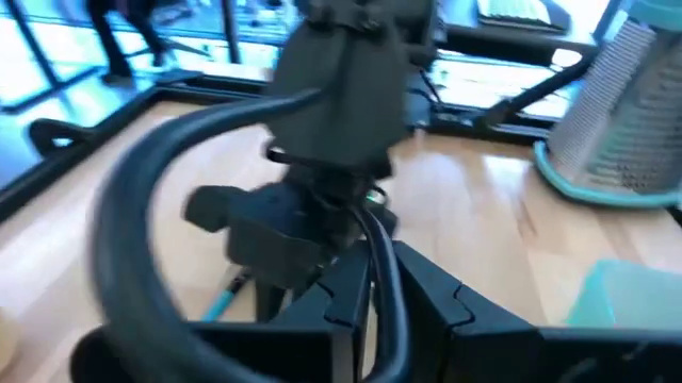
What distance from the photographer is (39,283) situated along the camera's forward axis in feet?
0.98

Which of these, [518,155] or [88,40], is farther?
[88,40]

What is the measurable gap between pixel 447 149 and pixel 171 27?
3.00 metres

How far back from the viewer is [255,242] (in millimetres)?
175

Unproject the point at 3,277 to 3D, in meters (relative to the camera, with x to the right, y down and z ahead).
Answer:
(-0.300, 0.072, 0.301)

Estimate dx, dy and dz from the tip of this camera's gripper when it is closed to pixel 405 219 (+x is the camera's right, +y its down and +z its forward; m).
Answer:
(0.057, 0.008, 0.271)

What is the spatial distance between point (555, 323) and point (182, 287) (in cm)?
32.5

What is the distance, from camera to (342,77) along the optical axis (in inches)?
6.15

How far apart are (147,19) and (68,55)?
119.2cm

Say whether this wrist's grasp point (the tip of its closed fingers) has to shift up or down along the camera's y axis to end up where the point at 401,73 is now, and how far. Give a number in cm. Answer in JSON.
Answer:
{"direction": "up", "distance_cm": 7.2}

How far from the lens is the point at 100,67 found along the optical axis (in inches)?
106.56

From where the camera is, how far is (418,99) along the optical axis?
519 millimetres

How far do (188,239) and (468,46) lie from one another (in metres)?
0.69

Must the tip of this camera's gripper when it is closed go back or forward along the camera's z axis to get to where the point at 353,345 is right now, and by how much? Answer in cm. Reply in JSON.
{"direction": "back", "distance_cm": 5.8}

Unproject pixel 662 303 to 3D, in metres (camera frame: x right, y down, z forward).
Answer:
(0.251, 0.086, 0.269)

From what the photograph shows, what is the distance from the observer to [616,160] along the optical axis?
0.38 m

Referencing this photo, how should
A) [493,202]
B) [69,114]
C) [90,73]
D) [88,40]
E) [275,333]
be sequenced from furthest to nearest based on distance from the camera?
[88,40] > [90,73] > [69,114] > [493,202] > [275,333]

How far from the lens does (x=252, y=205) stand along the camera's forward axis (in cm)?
18.5

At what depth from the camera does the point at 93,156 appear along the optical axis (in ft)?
1.45

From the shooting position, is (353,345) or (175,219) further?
(175,219)

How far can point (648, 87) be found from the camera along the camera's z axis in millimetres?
335

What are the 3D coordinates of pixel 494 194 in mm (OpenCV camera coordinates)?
(184, -1, 421)

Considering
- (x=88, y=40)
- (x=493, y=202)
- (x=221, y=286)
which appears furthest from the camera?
(x=88, y=40)

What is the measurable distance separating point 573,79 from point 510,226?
21.3cm

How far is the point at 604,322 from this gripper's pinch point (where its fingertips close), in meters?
0.22

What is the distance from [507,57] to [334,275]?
0.81 metres

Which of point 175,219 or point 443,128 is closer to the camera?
point 175,219
